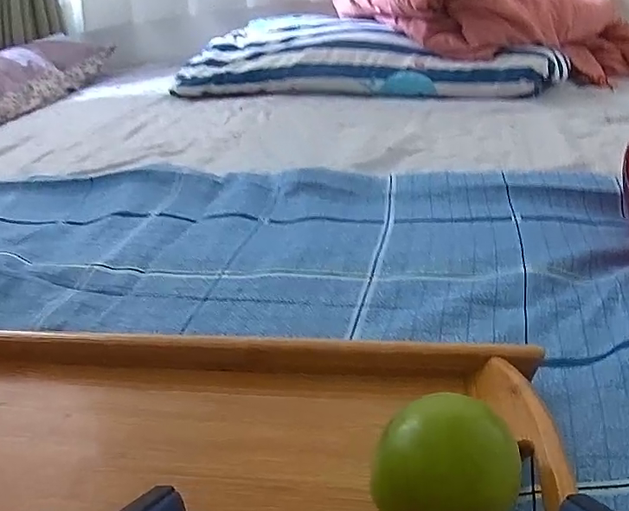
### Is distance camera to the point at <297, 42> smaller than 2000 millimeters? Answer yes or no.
yes

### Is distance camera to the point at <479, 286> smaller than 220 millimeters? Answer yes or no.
no

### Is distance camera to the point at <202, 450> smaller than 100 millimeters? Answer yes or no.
no

